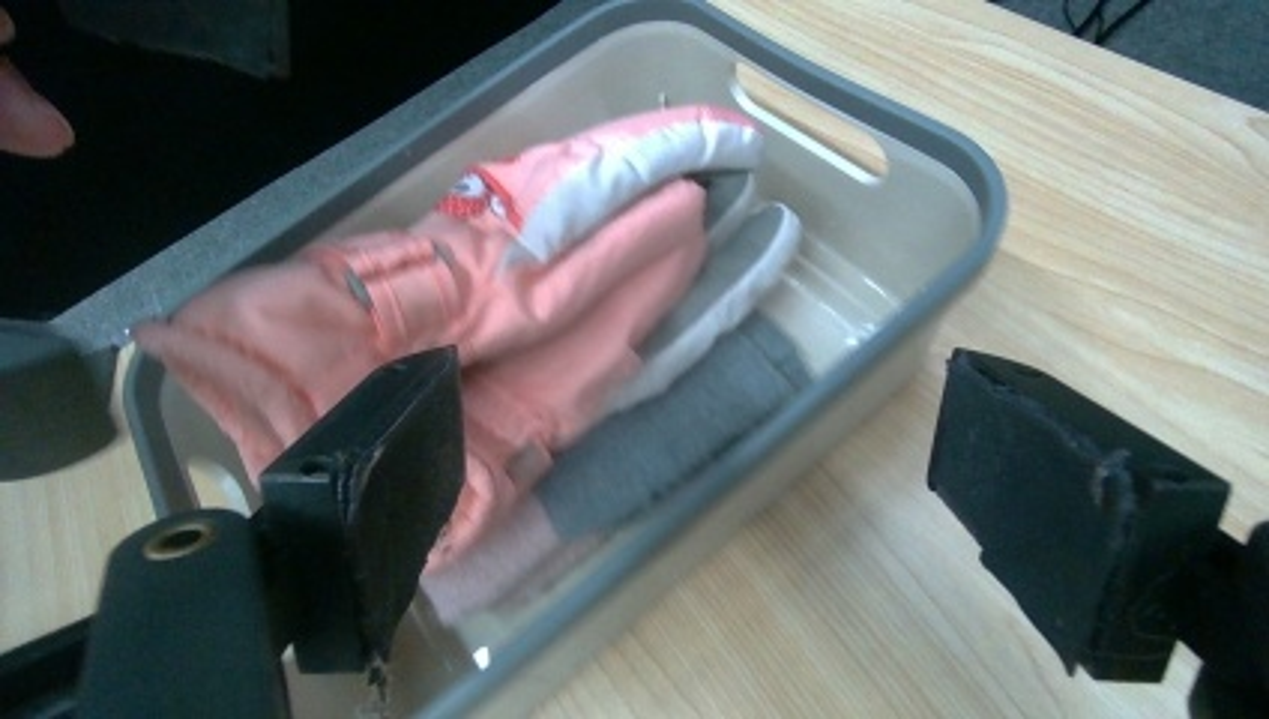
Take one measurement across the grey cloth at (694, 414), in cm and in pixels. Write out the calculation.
Real span ≈ 12.1 cm
Edge pixels: (551, 517), (792, 345)
Apparent span = sqrt((792 - 551)^2 + (517 - 345)^2) = 296 px
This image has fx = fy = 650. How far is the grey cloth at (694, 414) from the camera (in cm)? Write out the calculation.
Distance = focal length * real span / apparent span = 650 * 12.1 / 296 = 26.6 cm
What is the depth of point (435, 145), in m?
0.269
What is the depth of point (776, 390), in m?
0.267
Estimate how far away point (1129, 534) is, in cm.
6.4
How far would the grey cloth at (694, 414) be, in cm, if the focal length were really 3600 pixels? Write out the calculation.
Distance = focal length * real span / apparent span = 3600 * 12.1 / 296 = 147.2 cm
